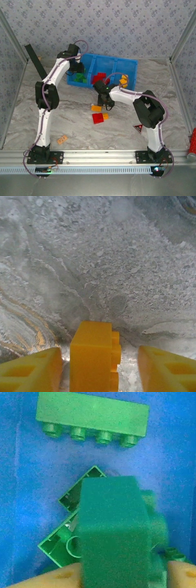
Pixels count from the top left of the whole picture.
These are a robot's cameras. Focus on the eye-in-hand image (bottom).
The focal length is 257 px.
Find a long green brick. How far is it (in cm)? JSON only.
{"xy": [91, 417], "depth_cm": 14.6}
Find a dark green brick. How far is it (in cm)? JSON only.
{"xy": [111, 545], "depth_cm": 6.5}
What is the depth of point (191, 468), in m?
0.188
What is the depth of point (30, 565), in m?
0.173
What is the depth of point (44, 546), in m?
0.140
